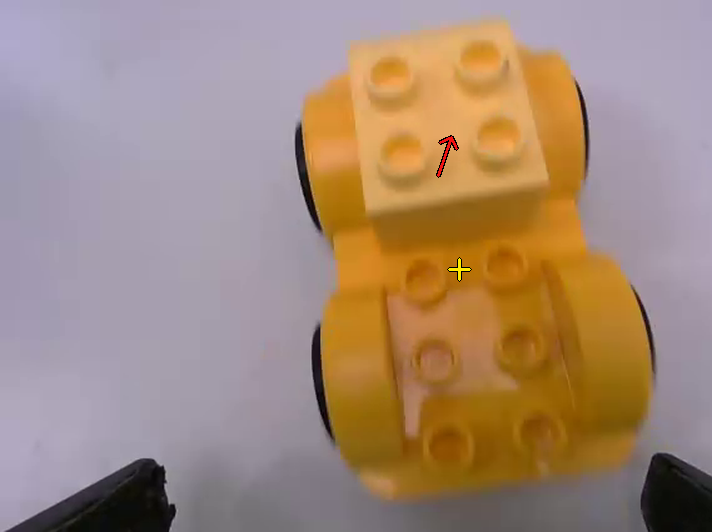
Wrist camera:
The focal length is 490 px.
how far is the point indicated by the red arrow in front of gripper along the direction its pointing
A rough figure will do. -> I'd say 2 centimetres.
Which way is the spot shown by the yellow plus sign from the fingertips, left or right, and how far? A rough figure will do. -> Estimate: 1 centimetre to the right.
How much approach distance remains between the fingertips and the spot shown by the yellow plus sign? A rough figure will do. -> Approx. 2 centimetres.
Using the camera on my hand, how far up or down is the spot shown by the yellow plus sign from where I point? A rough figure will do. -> Shift 4 centimetres up to line up.
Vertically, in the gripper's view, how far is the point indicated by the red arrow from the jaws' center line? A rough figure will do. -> Should be 6 centimetres up.
